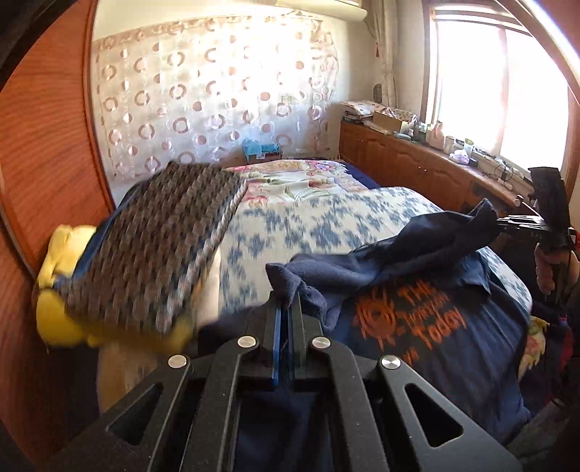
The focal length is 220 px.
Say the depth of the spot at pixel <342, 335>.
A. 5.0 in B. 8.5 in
B.
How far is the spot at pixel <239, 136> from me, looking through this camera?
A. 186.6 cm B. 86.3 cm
A.
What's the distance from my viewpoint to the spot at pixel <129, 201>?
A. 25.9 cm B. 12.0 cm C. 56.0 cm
A.
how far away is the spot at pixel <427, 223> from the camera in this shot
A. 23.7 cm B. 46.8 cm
A.
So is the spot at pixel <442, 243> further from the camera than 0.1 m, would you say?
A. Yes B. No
A.
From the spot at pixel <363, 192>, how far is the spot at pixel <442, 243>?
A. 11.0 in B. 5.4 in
A.
